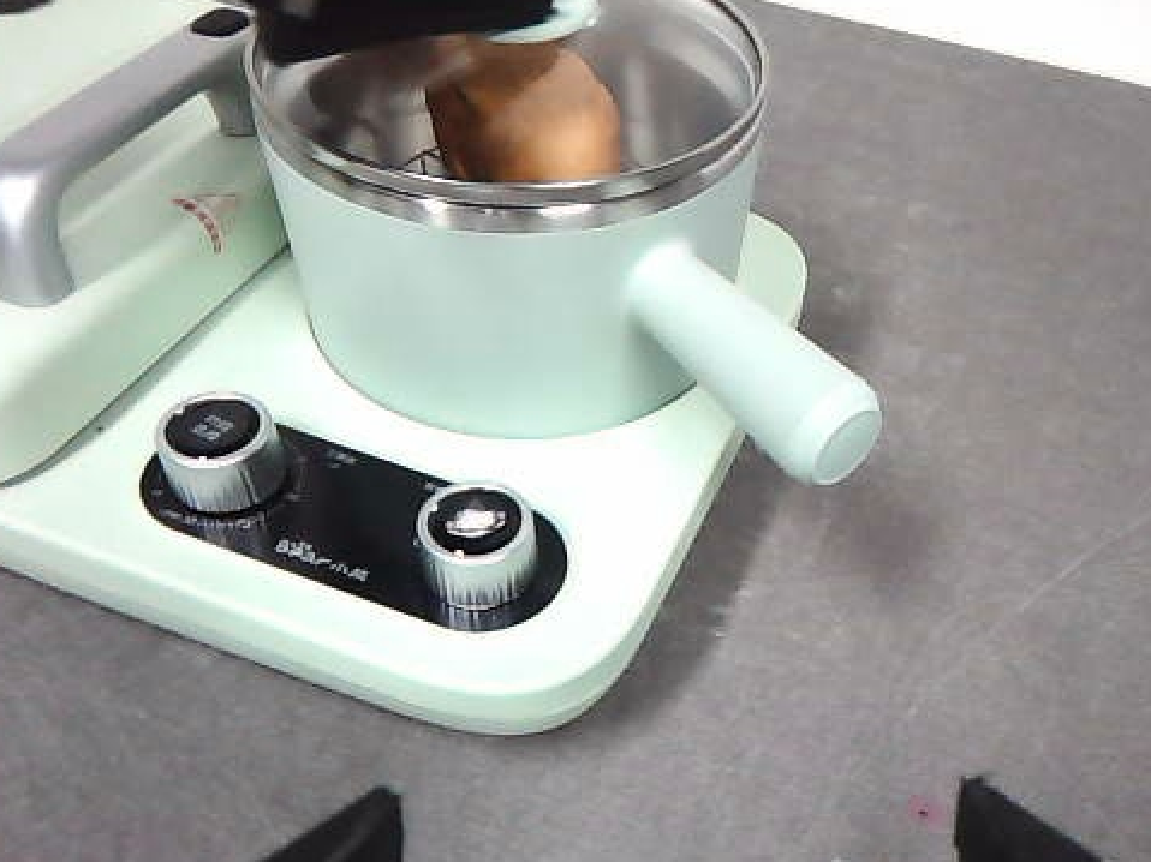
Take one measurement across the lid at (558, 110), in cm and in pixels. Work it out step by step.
Real size ≈ 14.6 cm
Edges: (284, 160), (764, 73)
Apparent size = √((764 − 284)² + (160 − 73)²) = 488 px
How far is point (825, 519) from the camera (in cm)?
41.7
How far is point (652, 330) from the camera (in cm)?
32.1
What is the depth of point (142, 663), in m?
0.36
